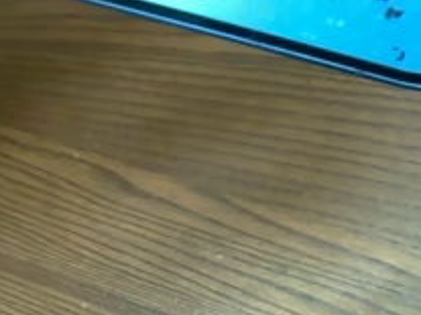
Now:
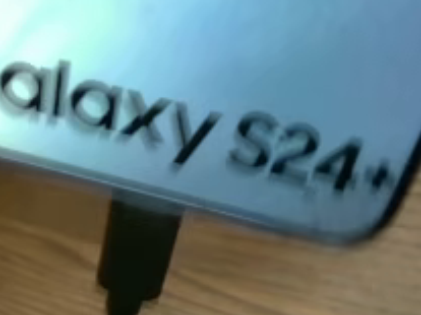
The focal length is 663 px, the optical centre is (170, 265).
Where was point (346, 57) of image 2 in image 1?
out of view
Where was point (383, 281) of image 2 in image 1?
out of view
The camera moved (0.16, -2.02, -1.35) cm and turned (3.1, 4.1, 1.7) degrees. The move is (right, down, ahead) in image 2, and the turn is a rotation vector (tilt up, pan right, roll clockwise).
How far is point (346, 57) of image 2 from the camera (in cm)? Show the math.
Match in image 1: out of view, so can't triangulate
Depth ~ 8.4 cm
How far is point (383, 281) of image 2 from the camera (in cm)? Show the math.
Match in image 1: out of view, so can't triangulate
Depth ~ 36.6 cm
